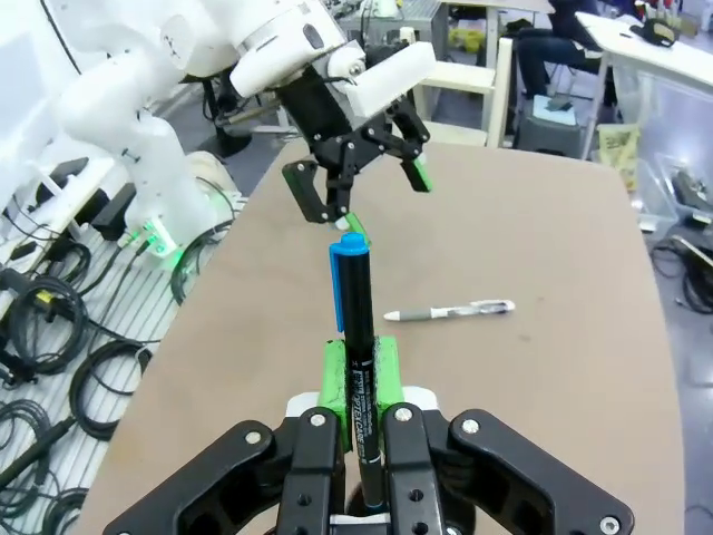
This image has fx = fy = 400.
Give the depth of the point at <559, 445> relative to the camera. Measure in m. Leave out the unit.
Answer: 0.32
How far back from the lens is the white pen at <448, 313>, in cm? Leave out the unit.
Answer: 42
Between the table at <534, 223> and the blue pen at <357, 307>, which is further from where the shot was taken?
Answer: table
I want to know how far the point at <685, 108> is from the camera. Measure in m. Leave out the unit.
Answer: 2.18
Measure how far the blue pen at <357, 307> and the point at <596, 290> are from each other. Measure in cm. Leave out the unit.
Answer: 40
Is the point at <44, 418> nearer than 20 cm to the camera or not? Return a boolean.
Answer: false
